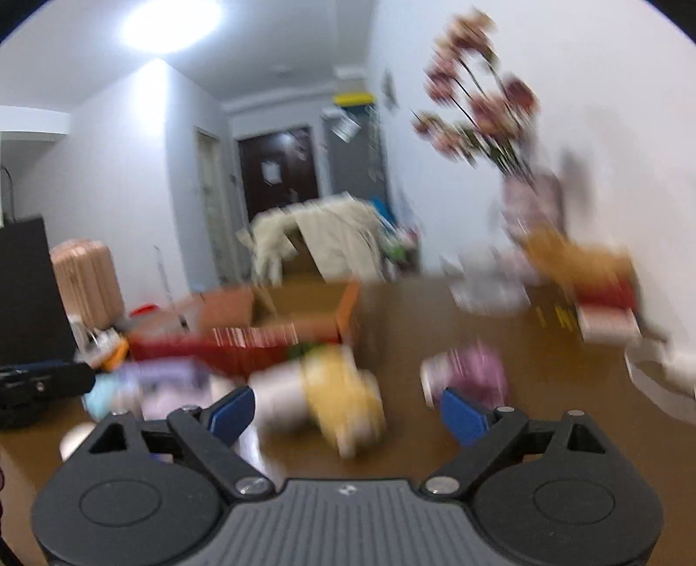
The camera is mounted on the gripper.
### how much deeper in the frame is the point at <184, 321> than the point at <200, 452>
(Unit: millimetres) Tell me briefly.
How much farther the point at <184, 321> is than the point at <200, 452> from the camera: 468mm.

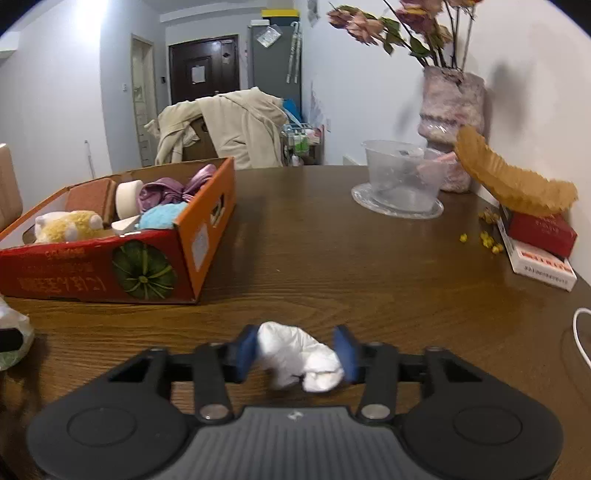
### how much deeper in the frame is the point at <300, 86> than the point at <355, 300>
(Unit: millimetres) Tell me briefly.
How much farther the point at <300, 86> is than the point at <355, 300> from the camera: 2219mm.

